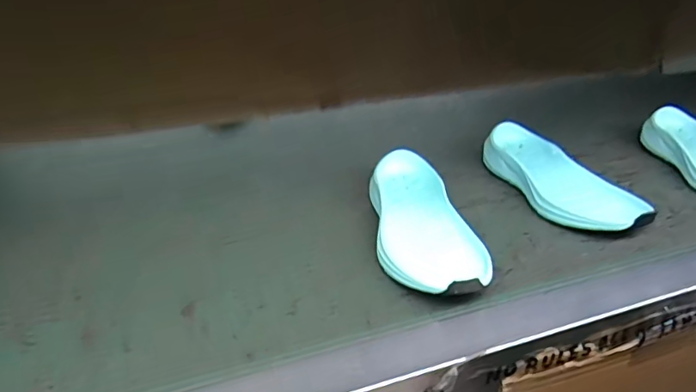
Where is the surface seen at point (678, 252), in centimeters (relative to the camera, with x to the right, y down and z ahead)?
(29.1, 5.0, 43.5)

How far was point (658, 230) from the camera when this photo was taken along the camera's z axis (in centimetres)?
47.3

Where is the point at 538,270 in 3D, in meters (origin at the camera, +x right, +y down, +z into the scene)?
(0.161, 0.063, 0.417)

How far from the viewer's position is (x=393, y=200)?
1.519 ft

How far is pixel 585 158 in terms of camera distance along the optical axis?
24.89 inches

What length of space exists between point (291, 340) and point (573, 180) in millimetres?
338

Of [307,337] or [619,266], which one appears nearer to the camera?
[307,337]

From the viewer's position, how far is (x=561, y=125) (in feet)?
2.141

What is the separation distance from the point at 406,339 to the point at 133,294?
217mm

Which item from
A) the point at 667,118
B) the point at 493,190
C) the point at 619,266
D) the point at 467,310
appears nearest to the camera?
the point at 467,310

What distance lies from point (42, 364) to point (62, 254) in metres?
0.127

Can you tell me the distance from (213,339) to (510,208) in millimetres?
323

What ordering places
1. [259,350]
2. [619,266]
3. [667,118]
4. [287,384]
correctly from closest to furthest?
[287,384]
[259,350]
[619,266]
[667,118]

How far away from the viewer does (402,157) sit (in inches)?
20.17

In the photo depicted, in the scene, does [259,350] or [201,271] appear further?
[201,271]

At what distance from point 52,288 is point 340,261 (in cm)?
23.2

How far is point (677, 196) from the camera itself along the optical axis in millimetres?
522

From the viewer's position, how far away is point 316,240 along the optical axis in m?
0.442

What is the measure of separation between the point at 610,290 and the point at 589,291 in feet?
0.061

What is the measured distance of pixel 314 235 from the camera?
44.8 cm

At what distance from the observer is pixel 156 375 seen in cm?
32.3

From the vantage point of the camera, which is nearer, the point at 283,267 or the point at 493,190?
the point at 283,267

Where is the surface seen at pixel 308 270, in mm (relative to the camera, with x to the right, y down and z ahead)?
(-32, 61, 407)
